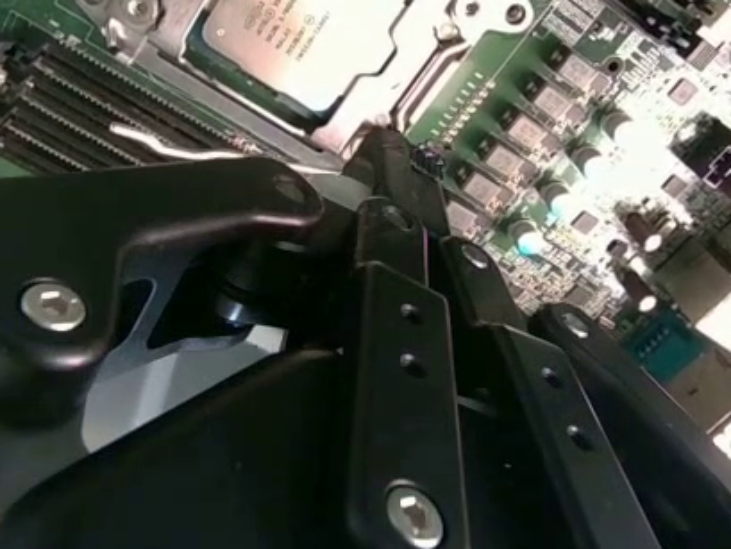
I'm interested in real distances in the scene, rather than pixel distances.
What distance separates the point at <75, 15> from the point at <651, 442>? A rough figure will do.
6 inches.
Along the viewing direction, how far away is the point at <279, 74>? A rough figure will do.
7 inches.
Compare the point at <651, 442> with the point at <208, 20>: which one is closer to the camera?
The point at <651, 442>.
